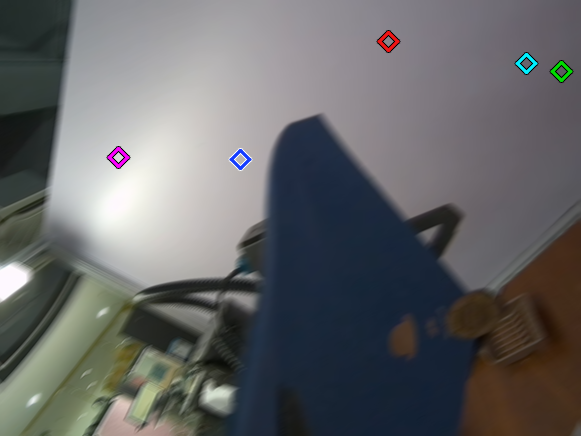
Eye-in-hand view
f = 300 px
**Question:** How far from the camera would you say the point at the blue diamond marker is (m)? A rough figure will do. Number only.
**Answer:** 0.62

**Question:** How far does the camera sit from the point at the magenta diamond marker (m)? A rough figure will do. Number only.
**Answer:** 0.64

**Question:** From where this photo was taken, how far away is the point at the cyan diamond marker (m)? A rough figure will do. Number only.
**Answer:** 0.52

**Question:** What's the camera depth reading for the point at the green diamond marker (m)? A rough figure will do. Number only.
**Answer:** 0.52

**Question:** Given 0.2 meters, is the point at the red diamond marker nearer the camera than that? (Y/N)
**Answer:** N

